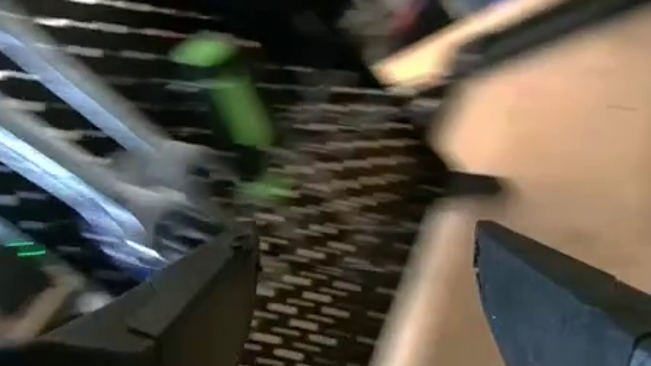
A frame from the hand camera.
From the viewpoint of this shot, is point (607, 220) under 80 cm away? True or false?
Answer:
true
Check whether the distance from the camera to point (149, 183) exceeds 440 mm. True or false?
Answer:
false
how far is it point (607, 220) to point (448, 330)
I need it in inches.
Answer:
~6.5 in
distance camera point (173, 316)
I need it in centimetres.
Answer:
6.3 cm or so.
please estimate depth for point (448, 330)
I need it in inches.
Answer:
Point (448, 330) sits about 17.0 in away.
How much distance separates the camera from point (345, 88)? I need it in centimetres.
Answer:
Maybe 42.5 cm.
